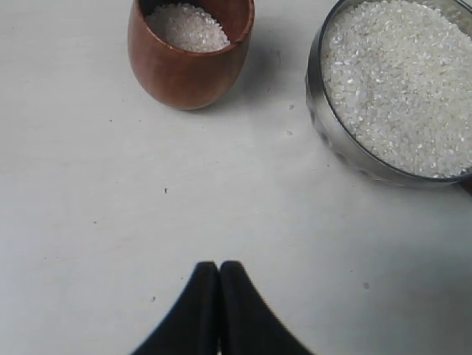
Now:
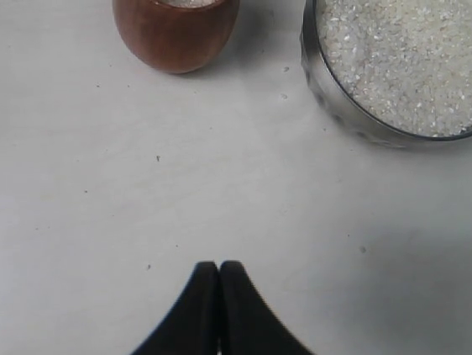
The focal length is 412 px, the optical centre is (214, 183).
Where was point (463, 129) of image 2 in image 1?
[463, 171]
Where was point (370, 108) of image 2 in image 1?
[373, 148]
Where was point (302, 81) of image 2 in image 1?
[307, 119]
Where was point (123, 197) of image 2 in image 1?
[130, 228]
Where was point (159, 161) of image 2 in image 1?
[166, 194]
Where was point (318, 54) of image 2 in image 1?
[322, 95]
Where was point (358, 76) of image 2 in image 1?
[361, 118]
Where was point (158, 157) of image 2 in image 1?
[166, 190]
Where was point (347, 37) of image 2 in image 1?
[350, 80]
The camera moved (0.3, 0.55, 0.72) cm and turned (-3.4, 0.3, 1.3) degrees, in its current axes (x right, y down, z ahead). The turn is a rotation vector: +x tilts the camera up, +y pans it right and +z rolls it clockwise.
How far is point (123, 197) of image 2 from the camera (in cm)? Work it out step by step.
Same point in image 1: (130, 228)
Lens distortion: small
With the camera's turn undone = (130, 228) rotated by (3.4, -0.3, -1.3) degrees = (129, 205)
Shift in y = 205 − 197 = 8 px, too small to triangulate
Estimated depth ≈ 26.4 cm
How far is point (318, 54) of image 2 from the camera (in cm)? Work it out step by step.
Same point in image 1: (322, 95)
Lens distortion: small
With the camera's turn undone = (322, 95) rotated by (3.4, -0.3, -1.3) degrees = (319, 67)
Shift in y = 67 − 54 = 13 px
Pixels from centre = 67 − 183 = -116 px
Depth = (focal length × move down − pixels from centre × move ahead) ÷ shift = (412 × 0.55 − (-116) × 0.72) ÷ 13 = (226.6 − (-83.52)) ÷ 13 = 310.12 ÷ 13 = 23.9 cm
